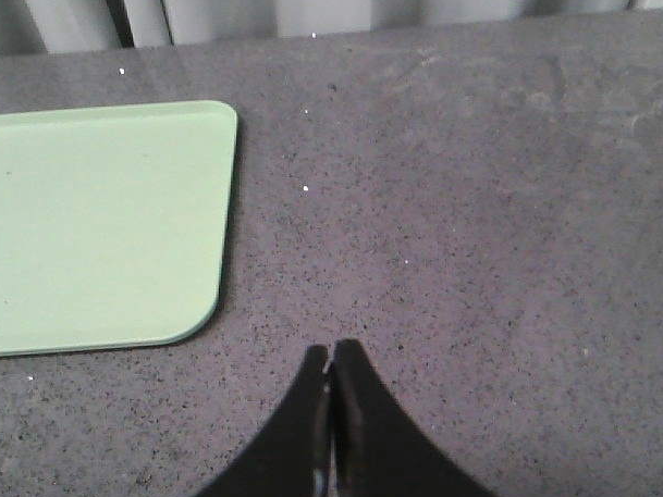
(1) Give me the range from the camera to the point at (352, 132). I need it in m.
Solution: The camera is 0.492 m from the point at (352, 132).
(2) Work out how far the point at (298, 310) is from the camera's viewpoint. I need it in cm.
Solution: Close to 37.0 cm.
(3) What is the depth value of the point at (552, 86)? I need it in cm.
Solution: 51.8 cm, roughly.
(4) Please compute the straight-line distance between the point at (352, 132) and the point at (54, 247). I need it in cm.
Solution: It comes to 26.6 cm.
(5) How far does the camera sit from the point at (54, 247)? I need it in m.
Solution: 0.415 m, roughly.
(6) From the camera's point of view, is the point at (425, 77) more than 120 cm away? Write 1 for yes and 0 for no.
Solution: 0
